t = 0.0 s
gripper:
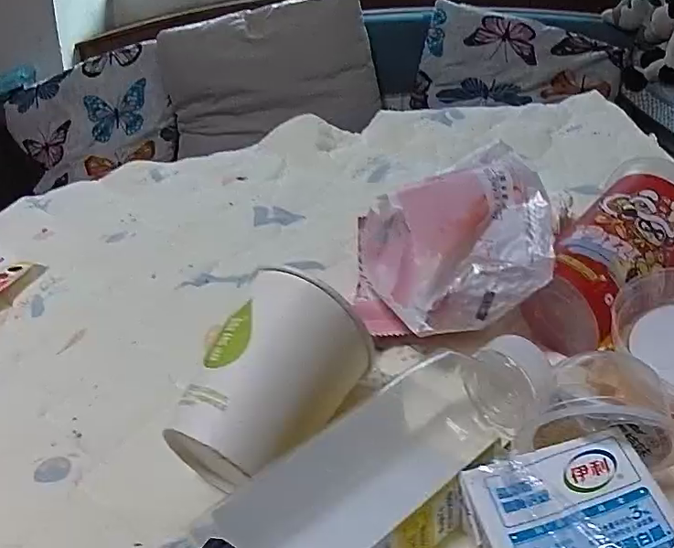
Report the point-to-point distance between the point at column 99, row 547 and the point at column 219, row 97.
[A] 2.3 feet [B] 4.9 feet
B

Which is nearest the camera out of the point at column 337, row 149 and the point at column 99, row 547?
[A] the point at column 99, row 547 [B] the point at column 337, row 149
A

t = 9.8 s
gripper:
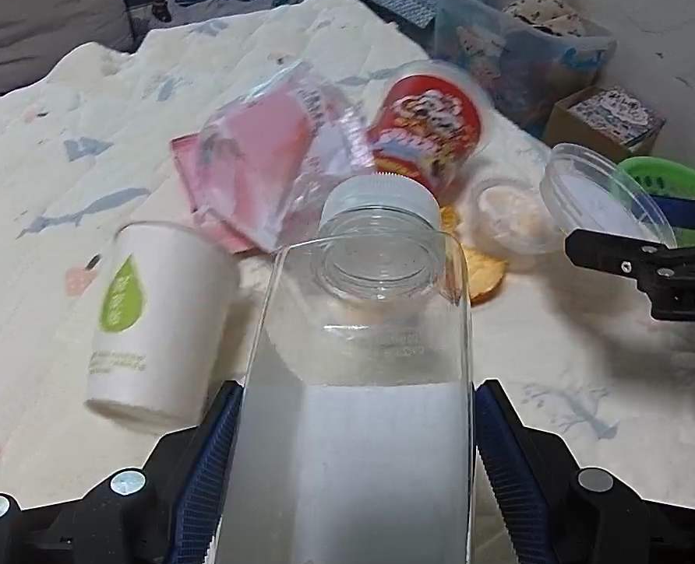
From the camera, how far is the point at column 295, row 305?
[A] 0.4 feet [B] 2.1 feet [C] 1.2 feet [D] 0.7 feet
A

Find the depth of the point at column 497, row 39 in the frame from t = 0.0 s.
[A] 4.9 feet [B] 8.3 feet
A

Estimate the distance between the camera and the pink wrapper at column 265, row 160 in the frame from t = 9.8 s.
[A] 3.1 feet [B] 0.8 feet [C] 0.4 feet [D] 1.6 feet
B

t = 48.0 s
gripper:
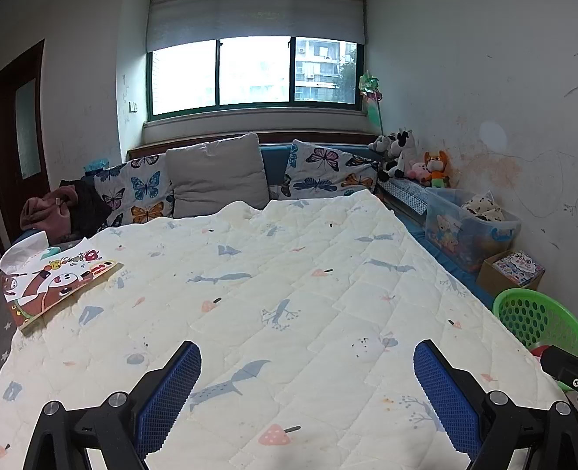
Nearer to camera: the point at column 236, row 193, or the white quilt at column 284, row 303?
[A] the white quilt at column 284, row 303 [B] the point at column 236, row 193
A

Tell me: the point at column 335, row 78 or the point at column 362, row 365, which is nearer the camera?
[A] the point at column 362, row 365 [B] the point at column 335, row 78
A

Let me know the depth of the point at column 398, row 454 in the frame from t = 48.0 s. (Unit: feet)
0.5 feet

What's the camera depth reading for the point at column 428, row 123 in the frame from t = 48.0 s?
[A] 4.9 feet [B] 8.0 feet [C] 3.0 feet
A

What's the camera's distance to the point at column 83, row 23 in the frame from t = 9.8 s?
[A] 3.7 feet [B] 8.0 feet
A

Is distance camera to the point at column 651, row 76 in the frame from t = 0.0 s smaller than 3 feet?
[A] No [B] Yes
A

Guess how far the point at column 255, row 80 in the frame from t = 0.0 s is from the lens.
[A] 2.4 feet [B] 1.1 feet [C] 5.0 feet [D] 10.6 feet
C

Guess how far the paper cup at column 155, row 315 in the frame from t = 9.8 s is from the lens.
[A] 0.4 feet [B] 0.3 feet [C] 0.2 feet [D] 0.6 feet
D

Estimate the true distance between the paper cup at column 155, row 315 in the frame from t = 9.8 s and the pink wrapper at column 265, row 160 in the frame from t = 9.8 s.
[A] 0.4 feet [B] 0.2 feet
A

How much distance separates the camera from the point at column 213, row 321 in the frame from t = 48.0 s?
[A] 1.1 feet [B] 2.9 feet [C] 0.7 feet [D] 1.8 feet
A

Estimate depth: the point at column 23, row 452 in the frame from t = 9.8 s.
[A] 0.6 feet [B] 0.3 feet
A

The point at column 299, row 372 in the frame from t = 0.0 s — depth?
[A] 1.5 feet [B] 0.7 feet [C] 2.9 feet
B

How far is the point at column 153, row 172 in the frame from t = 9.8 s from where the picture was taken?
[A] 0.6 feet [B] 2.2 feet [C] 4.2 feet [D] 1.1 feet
D

